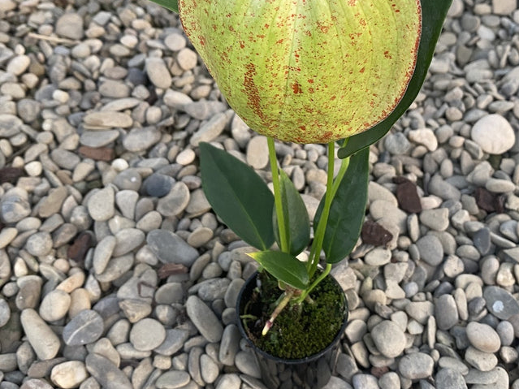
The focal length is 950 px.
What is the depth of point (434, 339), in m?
0.861
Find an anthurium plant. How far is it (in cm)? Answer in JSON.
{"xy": [284, 45], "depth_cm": 52.6}
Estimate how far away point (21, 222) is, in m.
0.914
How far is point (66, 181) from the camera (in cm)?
96.4
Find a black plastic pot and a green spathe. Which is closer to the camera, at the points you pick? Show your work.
Black plastic pot: at (292, 369), depth ≈ 77.9 cm
Green spathe: at (302, 23), depth ≈ 52.3 cm
Compare the depths: 52.3 < 77.9
Answer: green spathe
